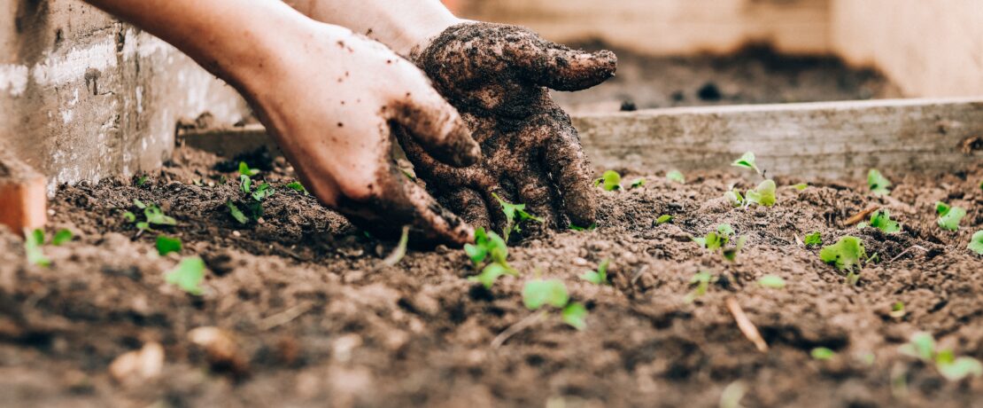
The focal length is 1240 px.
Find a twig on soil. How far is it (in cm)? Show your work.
Pixel: (517, 328)
Edges: (491, 345), (545, 310)
Span in the image = sqrt((545 - 491)^2 + (345 - 310)^2) = 64 px
Real span: about 3.5 cm
Distance from the camera = focal length * real span / span in the image = 1240 * 3.5 / 64 = 67.8 cm
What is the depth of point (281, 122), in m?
0.781
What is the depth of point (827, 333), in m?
0.676
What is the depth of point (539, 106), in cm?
88.0
